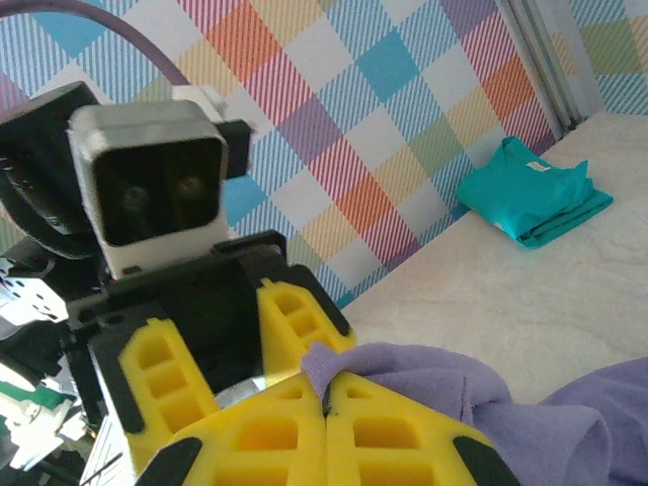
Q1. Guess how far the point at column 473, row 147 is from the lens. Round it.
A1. approx. 30 in

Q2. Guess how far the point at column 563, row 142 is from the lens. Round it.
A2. approx. 28 in

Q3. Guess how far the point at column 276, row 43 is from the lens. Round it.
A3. approx. 25 in

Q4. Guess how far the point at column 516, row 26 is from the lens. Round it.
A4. approx. 28 in

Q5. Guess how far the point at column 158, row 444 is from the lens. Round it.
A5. approx. 4 in

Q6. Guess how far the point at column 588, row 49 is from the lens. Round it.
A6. approx. 25 in

